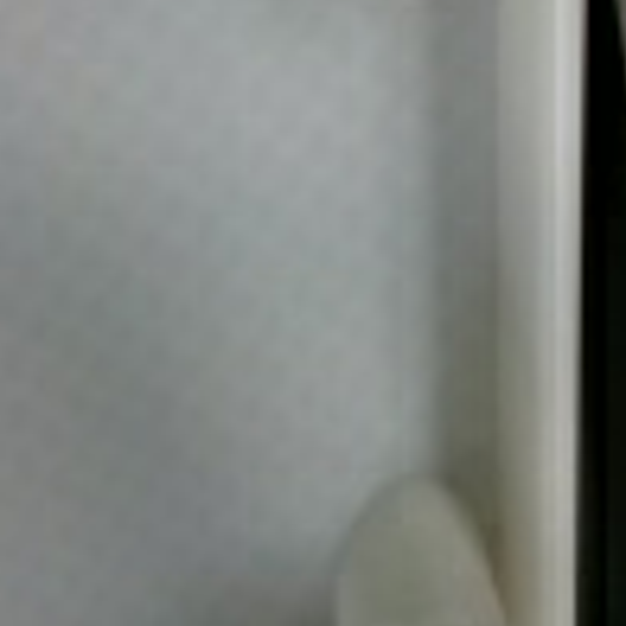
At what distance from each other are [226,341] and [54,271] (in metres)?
0.034

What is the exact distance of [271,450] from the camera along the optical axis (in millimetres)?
206

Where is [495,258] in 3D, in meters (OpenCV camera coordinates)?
(0.036, -0.006, 0.201)

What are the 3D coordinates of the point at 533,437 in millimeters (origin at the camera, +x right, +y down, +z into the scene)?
(40, 13, 188)

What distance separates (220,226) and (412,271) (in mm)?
38

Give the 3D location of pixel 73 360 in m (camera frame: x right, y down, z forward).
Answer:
(-0.047, 0.005, 0.195)

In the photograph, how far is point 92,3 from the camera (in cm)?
17.7

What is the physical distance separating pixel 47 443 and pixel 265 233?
50 mm

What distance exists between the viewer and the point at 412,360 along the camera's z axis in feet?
0.672

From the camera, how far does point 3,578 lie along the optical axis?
20.6 cm

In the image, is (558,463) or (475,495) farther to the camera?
(475,495)

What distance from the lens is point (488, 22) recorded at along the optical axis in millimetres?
188

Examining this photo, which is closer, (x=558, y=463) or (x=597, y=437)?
(x=558, y=463)

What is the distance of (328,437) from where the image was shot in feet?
0.679

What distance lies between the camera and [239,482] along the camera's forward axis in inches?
8.16

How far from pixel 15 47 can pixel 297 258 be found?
2.25 inches

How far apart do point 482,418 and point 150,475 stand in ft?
0.225

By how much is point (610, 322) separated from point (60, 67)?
0.375 ft

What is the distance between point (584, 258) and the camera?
0.206 metres

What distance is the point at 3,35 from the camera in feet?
0.579
